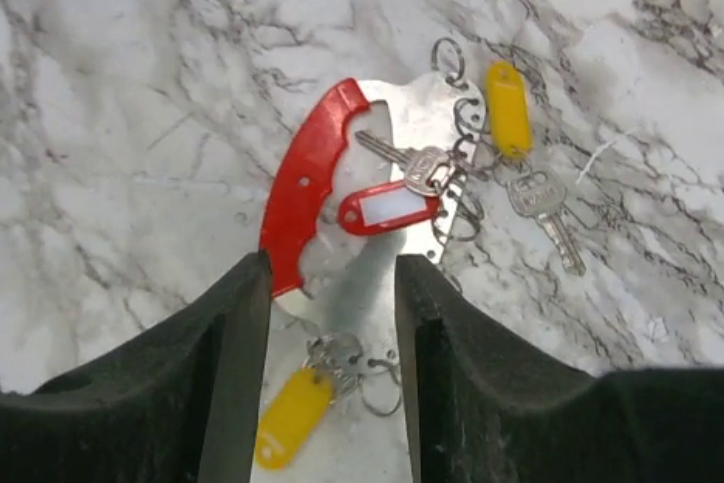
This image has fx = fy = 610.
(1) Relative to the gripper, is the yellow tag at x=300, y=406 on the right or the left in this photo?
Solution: left
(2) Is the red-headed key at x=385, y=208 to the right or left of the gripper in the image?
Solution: right
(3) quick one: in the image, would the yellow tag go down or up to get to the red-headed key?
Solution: up
